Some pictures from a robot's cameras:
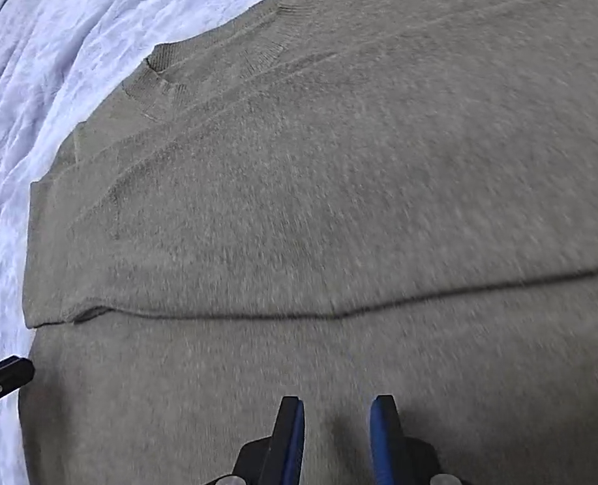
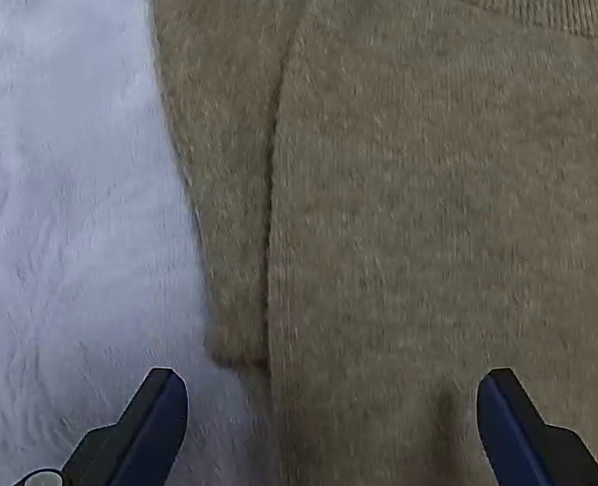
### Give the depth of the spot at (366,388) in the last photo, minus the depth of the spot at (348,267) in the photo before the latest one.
-2.2 cm

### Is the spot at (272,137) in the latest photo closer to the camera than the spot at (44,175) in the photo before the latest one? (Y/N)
Y

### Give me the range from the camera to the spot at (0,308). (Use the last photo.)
13.9 cm

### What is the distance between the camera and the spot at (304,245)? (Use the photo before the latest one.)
18.2 cm

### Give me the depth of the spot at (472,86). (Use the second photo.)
16.8 cm

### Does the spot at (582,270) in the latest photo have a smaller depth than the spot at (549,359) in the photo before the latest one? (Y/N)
N

